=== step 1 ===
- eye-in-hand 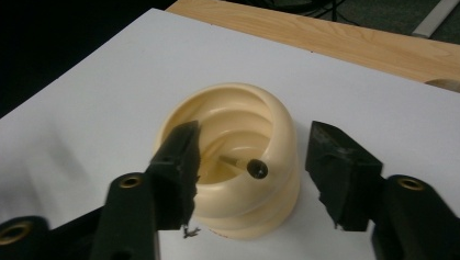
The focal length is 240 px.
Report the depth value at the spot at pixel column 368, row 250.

~18.0 cm

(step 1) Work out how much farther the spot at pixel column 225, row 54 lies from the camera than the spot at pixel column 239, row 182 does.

~22.9 cm

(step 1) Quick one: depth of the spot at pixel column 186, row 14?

~51.4 cm

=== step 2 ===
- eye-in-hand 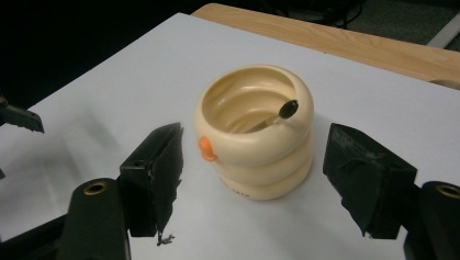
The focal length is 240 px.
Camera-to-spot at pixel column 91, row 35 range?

~56.2 cm

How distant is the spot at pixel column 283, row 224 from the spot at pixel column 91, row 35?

~59.7 cm

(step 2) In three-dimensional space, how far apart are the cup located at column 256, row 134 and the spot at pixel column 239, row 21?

~43.0 cm

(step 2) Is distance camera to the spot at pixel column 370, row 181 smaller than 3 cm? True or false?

False

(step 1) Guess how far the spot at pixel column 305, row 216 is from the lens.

~20.5 cm

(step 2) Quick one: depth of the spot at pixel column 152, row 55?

~48.3 cm

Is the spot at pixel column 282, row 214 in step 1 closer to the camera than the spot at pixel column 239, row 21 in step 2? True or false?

True

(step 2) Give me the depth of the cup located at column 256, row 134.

~17.1 cm

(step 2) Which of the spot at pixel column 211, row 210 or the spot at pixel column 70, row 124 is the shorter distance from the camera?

The spot at pixel column 211, row 210

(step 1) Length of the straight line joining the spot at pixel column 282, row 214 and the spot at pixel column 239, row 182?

~7.5 cm

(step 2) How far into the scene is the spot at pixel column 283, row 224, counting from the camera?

~22.1 cm

